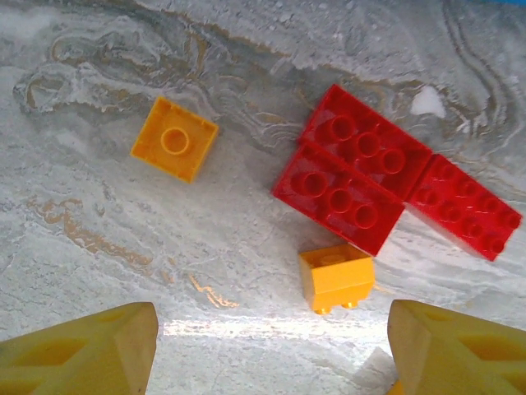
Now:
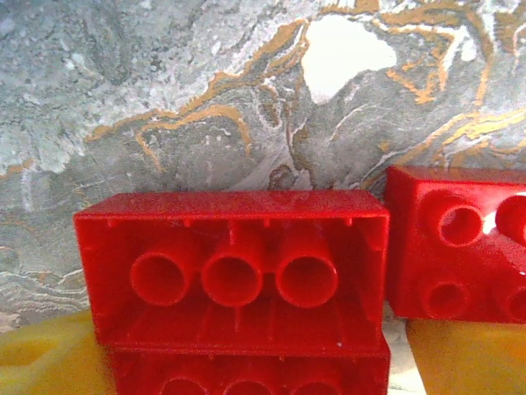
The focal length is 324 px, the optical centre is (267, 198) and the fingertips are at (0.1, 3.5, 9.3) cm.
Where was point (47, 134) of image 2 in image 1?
[305, 51]
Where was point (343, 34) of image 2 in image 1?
[432, 96]
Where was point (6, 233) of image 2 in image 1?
[251, 75]
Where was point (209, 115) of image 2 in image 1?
[373, 90]
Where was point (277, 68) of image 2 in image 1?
[406, 91]
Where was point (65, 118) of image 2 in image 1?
[318, 51]
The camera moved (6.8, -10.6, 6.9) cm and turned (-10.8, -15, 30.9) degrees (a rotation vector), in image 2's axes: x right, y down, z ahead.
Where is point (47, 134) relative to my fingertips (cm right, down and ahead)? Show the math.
Same point in image 1: (305, 51)
Lens distortion: small
With the camera's turn undone = (305, 51) rotated by (10.8, 15, -30.9) degrees = (287, -58)
Disparity in x = 287 - 47 = 240 px
Pixels from centre = 287 - 267 = 20 px
Depth = (focal length * move right - pixels from centre * move ahead) / disparity = (324 * 6.8 - 20 * 6.9) / 240 = (2203.2 - 138) / 240 = 2065.2 / 240 = 8.6 cm
Right of the camera = (x - centre x) * depth / focal length = (47 - 267) * 8.6 / 324 = -5.8 cm
Down from the camera = (y - centre y) * depth / focal length = (134 - 198) * 8.6 / 324 = -1.7 cm
From the fingertips = (right, down, depth) - fingertips = (-5.8, -1.7, 8.6) - (0.1, 3.5, 9.3) = (-5.9, -5.2, -0.7) cm
Between the fingers? no
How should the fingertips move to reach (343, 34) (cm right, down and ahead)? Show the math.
Same point in image 1: (432, 96)
Lens distortion: small
With the camera's turn undone = (432, 96) rotated by (10.8, 15, -30.9) degrees = (457, -121)
Disparity in y = -121 - 34 = -155 px
Pixels from centre = -121 - 198 = -319 px
Depth = (focal length * move down - pixels from centre * move ahead) / disparity = (324 * (-10.6) - (-319) * 6.9) / (-155) = (-3434.4 - (-2201.1)) / (-155) = -1233.3 / (-155) = 8.0 cm
Right of the camera = (x - centre x) * depth / focal length = (343 - 267) * 8.0 / 324 = 1.9 cm
Down from the camera = (y - centre y) * depth / focal length = (34 - 198) * 8.0 / 324 = -4.0 cm
From the fingertips = (right, down, depth) - fingertips = (1.9, -4.0, 8.0) - (0.1, 3.5, 9.3) = (1.8, -7.5, -1.3) cm
Between the fingers? no
